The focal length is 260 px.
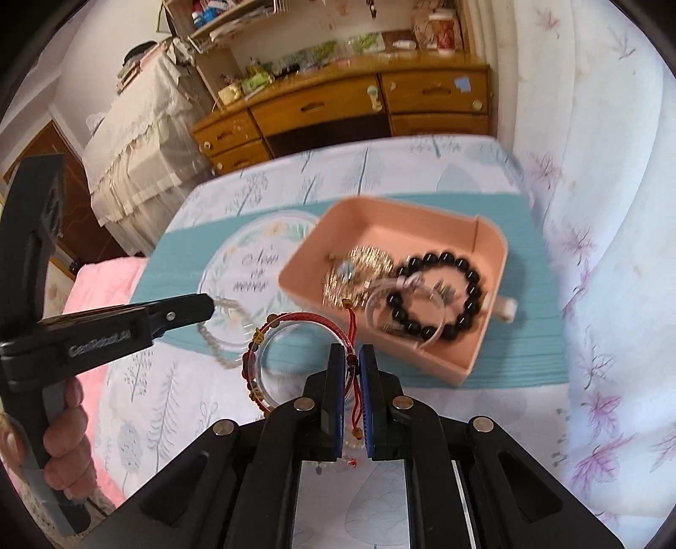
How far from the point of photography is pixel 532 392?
16.0cm

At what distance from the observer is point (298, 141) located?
34.35 inches

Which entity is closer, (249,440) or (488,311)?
(249,440)

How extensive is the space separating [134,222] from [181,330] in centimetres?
167.2

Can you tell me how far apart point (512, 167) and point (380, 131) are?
62.5cm

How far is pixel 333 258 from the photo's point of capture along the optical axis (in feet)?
0.90

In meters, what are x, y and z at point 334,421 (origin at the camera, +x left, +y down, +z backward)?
(0.004, 0.040, -0.072)

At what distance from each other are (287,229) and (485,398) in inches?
11.86

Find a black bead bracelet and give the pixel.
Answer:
(439, 291)

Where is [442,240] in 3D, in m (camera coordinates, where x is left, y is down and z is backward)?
(-0.095, -0.050, -0.249)

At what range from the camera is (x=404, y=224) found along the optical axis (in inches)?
10.33

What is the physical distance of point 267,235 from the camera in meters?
0.34

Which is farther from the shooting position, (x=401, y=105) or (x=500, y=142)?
(x=401, y=105)

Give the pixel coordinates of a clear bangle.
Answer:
(275, 359)

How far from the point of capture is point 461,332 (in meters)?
0.20

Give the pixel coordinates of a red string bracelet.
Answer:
[270, 333]

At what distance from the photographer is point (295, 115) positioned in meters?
0.77

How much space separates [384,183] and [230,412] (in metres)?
0.34

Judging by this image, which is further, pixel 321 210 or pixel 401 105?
pixel 401 105

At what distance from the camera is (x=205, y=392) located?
9.49 inches
